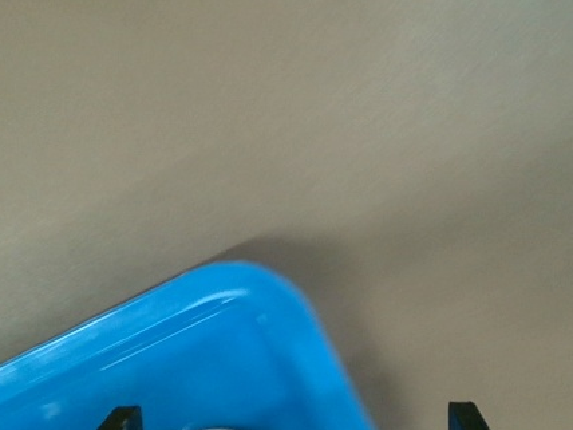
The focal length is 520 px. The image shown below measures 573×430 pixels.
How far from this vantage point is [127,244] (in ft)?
0.792

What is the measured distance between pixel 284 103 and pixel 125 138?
0.239 ft

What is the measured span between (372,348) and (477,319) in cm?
5.1

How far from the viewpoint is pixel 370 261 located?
237mm

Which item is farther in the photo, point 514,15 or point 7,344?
point 7,344

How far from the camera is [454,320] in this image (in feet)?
0.779

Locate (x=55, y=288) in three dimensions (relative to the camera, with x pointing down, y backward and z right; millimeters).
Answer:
(34, -244, -105)

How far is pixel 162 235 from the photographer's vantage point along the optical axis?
240 millimetres

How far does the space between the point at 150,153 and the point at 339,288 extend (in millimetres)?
105

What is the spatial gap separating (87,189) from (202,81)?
7.1 centimetres

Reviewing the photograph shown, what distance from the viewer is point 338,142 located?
23.4 centimetres

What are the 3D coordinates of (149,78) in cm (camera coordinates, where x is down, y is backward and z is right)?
(-6.0, -23.6, -6.0)

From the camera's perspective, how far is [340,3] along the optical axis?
0.229m

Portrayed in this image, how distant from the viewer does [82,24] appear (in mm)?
235

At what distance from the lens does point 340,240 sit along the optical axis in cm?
23.7

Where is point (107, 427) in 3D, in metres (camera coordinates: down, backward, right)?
(0.055, -0.136, -0.046)

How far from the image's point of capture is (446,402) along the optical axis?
240mm

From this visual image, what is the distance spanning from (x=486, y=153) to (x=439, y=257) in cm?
5.3
